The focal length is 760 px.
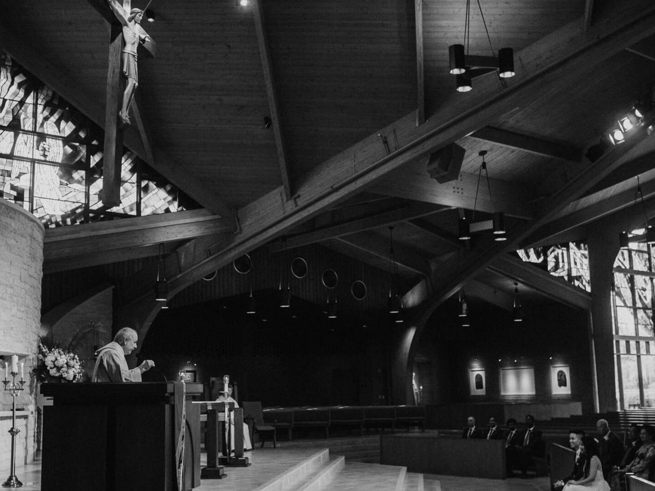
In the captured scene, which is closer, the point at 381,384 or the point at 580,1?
the point at 580,1

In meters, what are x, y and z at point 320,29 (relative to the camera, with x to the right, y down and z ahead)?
(-0.09, -2.82, 10.04)

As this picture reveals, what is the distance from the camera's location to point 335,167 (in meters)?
11.6

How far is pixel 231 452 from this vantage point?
9.42 meters

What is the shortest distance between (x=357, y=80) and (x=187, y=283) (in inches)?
227

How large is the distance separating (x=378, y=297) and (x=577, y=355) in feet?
20.6

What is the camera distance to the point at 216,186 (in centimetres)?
1284

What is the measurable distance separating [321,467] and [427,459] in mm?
3434

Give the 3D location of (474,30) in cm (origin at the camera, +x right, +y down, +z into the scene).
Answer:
(183, -269, 975)

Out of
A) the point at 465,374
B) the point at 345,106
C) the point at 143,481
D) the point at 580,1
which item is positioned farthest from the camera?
the point at 465,374

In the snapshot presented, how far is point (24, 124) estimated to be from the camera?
11312 mm

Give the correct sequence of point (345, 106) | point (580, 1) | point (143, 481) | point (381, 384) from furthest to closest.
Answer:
point (381, 384)
point (345, 106)
point (580, 1)
point (143, 481)

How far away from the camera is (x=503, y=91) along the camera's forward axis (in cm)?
973

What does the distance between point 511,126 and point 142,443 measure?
370 inches

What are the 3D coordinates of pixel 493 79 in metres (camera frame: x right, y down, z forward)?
(2.13, -2.13, 9.98)

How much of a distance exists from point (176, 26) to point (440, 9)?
3518 millimetres

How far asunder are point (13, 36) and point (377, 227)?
7.92 meters

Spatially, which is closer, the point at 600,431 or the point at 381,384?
the point at 600,431

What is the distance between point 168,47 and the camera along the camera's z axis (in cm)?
1064

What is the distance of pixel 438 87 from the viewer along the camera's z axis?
10424mm

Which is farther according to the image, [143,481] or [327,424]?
[327,424]

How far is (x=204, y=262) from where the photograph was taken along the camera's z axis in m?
13.9

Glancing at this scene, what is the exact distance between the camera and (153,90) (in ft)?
37.3
